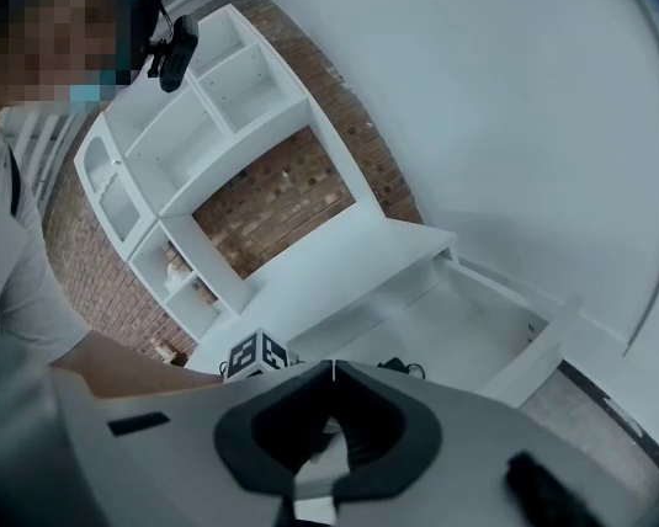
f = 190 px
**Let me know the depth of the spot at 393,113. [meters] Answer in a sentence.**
The spot at 393,113 lies at roughly 0.654 meters from the camera.

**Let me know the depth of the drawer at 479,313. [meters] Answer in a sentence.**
The drawer at 479,313 lies at roughly 0.286 meters from the camera.

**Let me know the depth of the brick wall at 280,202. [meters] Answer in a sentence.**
The brick wall at 280,202 lies at roughly 0.912 meters from the camera.

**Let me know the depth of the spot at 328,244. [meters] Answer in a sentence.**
The spot at 328,244 lies at roughly 0.779 meters from the camera.

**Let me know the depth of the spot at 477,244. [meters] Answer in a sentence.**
The spot at 477,244 lies at roughly 0.684 meters from the camera.

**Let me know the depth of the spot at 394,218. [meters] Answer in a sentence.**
The spot at 394,218 lies at roughly 1.019 meters from the camera.

